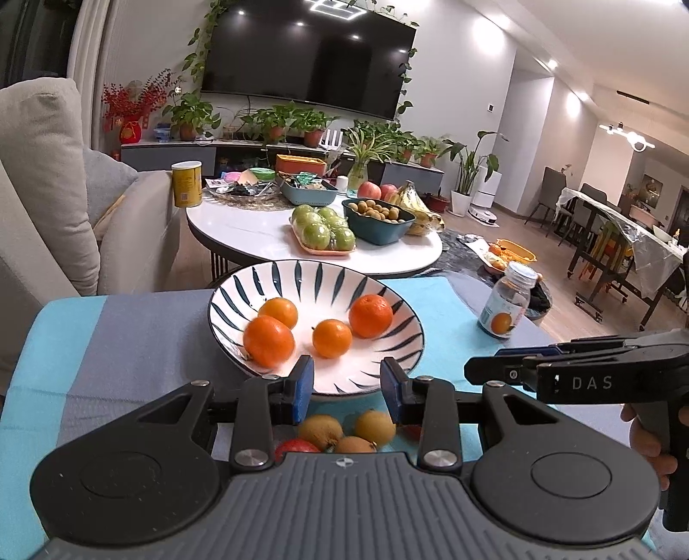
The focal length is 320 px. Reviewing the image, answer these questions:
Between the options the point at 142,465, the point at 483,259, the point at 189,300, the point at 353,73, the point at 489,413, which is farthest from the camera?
the point at 353,73

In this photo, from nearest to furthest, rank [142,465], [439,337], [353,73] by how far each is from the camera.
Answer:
1. [142,465]
2. [439,337]
3. [353,73]

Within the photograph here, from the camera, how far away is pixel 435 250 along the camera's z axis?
2.927ft

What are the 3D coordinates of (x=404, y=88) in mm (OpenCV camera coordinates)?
(535, -1793, 2465)

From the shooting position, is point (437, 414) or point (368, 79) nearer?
point (437, 414)

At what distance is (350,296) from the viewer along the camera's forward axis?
33.4cm

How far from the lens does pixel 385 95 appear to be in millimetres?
2419

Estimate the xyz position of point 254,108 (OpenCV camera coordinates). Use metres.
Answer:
(-0.675, -1.352, 2.083)

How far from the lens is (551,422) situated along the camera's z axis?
0.068 metres

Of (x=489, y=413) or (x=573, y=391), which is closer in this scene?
(x=489, y=413)

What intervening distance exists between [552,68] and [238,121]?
4129 mm

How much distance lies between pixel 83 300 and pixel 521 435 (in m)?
0.355

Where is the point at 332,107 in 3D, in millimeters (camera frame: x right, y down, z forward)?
(-95, -1458, 2315)

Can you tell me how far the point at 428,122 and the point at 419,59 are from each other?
65.3 centimetres

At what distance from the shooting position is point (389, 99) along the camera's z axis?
2.454m

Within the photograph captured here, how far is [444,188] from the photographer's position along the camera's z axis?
3.199 metres

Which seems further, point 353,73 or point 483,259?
point 353,73

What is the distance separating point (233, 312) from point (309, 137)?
7.647 feet

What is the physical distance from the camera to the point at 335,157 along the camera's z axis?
1211 millimetres

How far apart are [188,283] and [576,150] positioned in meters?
5.590

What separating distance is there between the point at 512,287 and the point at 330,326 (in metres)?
0.218

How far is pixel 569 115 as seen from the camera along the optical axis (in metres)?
3.483

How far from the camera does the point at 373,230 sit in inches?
30.81
